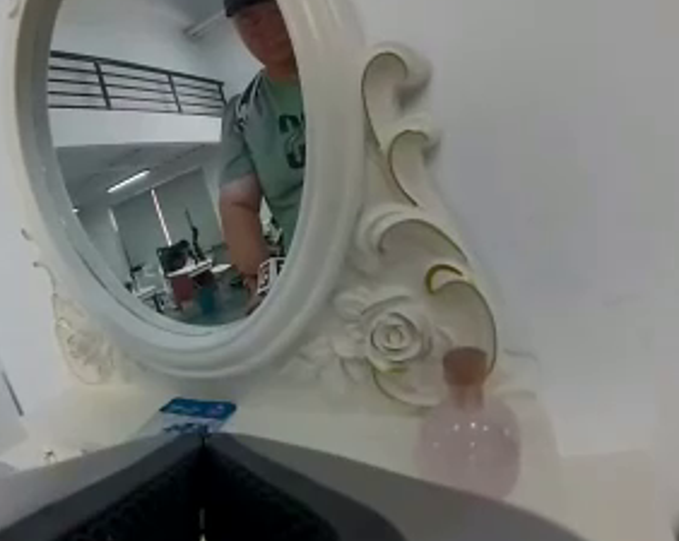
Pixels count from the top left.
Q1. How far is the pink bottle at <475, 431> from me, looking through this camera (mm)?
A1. 253 millimeters

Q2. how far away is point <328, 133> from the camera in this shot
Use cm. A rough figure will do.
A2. 29 centimeters

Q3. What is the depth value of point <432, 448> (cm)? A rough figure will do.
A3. 28 centimeters

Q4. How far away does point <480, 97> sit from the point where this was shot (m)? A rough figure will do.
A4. 0.29 meters

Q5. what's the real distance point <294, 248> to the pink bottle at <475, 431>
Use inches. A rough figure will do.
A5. 8 inches

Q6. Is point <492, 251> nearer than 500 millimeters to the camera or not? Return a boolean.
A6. True

